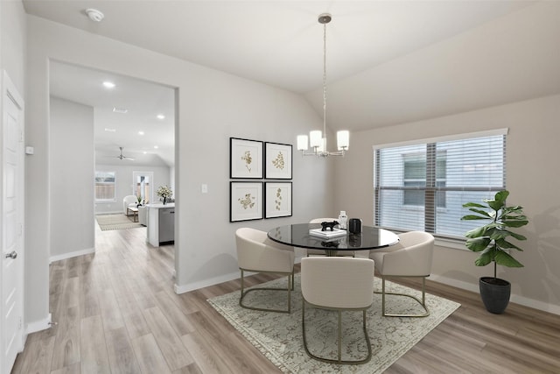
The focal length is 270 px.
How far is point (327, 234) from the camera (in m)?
2.813
